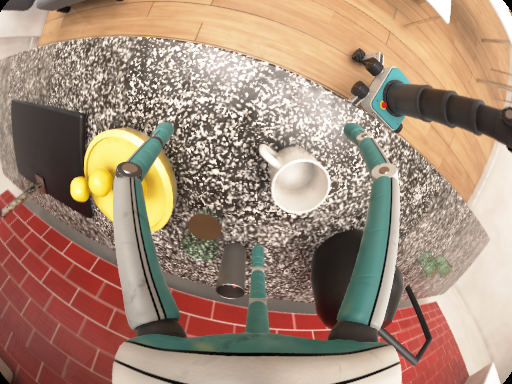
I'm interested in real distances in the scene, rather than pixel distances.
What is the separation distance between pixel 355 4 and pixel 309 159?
57.15 inches

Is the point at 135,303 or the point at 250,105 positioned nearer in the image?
the point at 135,303

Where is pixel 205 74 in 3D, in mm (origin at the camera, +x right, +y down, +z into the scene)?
(-83, -193, 261)

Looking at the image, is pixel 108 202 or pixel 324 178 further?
pixel 108 202

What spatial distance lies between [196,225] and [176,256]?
0.25 meters

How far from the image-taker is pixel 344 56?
91.6cm

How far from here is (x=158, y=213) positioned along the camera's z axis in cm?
33.9

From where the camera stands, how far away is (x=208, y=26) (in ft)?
2.74

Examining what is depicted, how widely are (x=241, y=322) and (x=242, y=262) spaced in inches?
12.14

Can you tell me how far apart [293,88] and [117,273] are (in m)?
0.72

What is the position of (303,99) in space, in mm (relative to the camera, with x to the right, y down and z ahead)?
(79, -154, 282)

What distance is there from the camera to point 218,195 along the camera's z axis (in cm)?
37.0

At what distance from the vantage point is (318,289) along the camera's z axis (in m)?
0.35

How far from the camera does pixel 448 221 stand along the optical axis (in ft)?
1.39

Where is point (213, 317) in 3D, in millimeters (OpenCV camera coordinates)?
(-137, 403, 503)

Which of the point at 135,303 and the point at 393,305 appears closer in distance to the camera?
the point at 135,303

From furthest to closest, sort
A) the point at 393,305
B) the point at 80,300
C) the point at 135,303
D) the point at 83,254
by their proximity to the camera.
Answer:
the point at 83,254 → the point at 80,300 → the point at 393,305 → the point at 135,303

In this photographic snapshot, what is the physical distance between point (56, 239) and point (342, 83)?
1721 mm

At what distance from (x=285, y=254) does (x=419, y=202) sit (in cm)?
40.3

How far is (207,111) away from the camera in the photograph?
11.49 inches

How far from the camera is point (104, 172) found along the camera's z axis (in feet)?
0.85

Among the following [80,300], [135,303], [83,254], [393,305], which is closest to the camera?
[135,303]

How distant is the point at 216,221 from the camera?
0.28m
